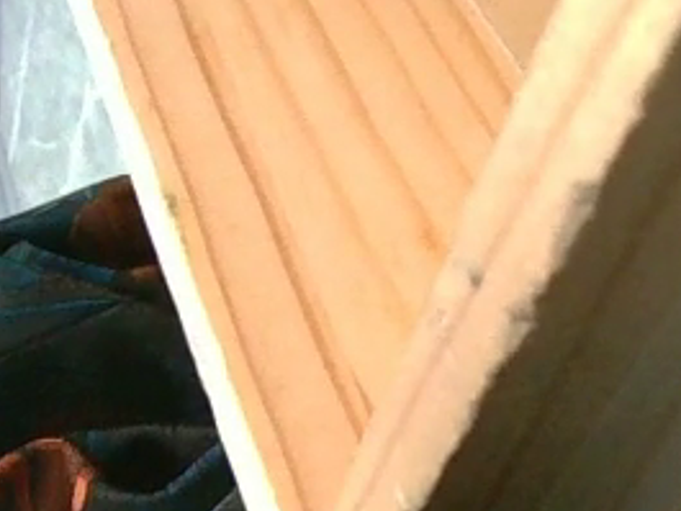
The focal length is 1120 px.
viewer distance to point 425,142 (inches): 4
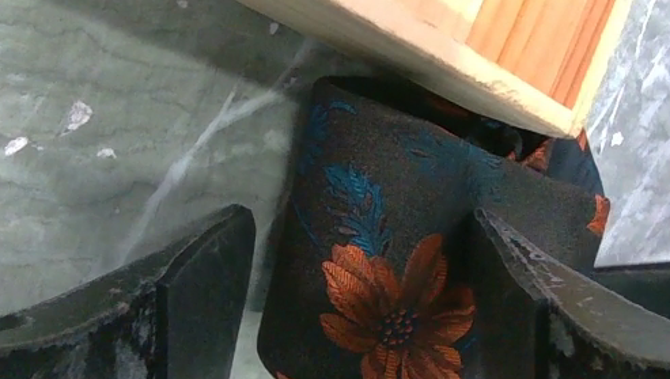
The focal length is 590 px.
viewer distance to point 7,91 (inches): 5
